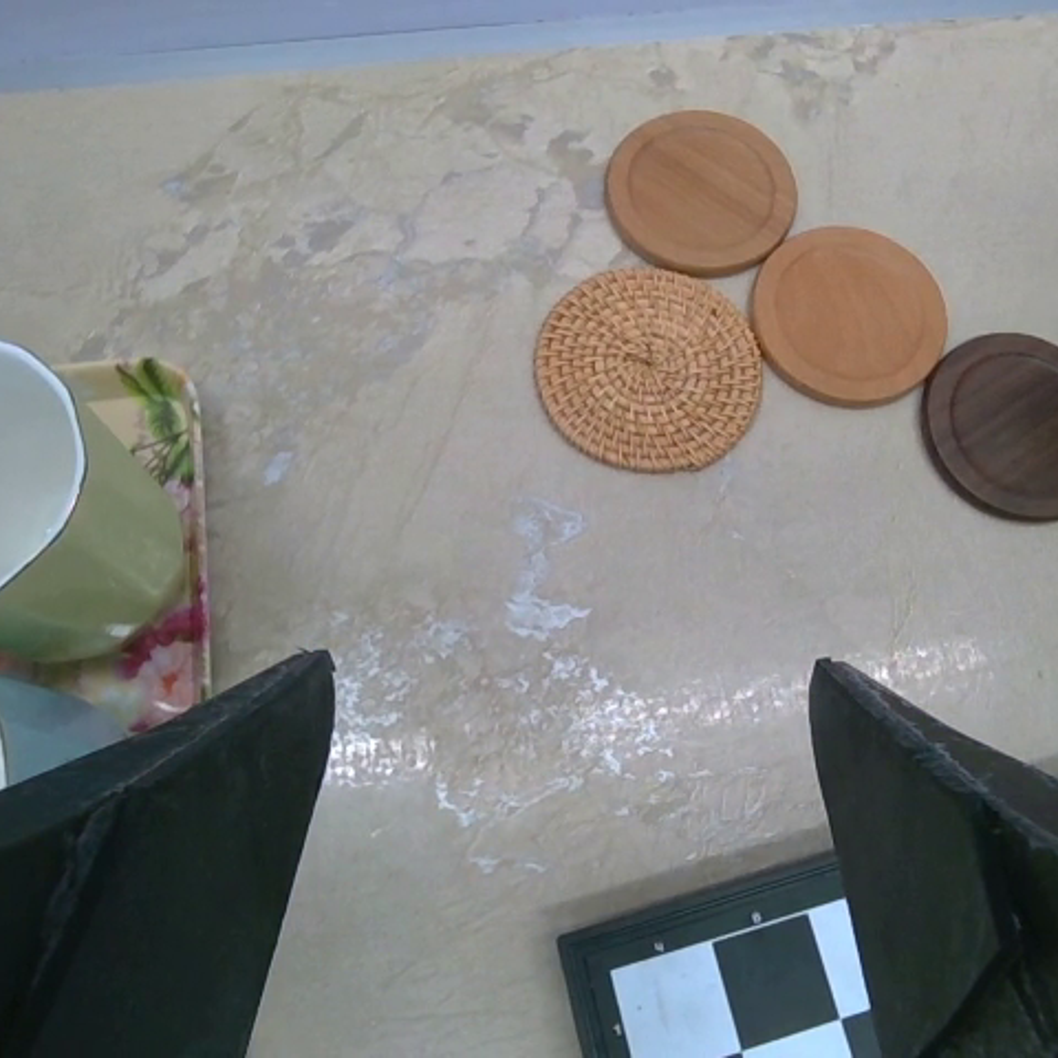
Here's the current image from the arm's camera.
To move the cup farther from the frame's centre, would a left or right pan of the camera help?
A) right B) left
A)
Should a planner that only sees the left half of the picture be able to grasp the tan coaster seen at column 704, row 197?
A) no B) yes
A)
